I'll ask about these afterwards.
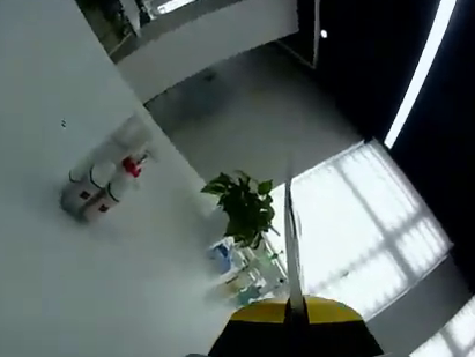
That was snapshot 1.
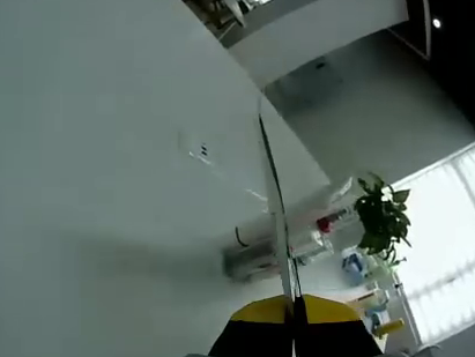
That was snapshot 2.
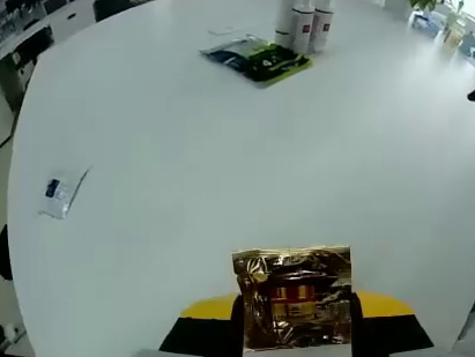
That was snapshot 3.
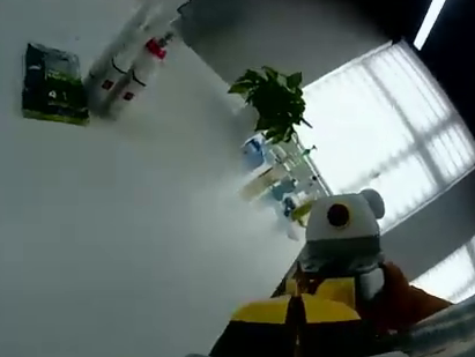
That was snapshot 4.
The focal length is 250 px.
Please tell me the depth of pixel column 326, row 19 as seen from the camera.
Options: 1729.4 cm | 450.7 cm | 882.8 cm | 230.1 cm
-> 230.1 cm
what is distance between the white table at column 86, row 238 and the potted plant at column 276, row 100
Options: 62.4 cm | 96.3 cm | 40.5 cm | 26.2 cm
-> 96.3 cm
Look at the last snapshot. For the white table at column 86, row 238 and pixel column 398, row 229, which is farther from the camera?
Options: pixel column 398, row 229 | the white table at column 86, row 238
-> pixel column 398, row 229
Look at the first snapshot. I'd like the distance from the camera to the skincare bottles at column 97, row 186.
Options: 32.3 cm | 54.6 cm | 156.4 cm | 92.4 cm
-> 32.3 cm
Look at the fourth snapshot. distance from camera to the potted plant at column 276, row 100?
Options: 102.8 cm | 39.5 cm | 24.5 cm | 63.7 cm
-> 102.8 cm
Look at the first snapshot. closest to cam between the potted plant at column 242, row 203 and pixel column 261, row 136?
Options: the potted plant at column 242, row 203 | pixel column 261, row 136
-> the potted plant at column 242, row 203
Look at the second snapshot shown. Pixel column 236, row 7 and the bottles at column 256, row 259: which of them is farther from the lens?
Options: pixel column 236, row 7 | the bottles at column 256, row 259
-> pixel column 236, row 7
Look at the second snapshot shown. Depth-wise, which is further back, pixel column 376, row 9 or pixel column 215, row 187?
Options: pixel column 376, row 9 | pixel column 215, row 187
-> pixel column 376, row 9
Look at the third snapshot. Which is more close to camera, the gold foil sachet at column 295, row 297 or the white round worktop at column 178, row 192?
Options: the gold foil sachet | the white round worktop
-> the gold foil sachet
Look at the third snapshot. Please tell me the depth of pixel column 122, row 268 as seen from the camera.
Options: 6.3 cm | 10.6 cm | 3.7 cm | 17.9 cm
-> 17.9 cm
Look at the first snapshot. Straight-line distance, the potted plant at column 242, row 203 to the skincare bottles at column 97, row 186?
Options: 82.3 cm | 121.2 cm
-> 82.3 cm
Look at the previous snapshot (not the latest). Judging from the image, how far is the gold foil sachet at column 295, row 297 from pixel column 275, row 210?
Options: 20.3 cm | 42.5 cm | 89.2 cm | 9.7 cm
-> 9.7 cm
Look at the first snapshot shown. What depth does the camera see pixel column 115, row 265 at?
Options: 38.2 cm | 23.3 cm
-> 38.2 cm
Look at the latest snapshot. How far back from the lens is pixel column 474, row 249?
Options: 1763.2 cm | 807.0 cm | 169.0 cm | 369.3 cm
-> 169.0 cm
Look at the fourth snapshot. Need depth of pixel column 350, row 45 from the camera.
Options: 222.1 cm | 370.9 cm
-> 222.1 cm
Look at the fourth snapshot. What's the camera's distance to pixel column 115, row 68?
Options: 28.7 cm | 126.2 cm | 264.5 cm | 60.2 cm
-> 28.7 cm
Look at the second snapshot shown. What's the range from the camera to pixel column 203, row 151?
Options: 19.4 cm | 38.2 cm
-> 38.2 cm
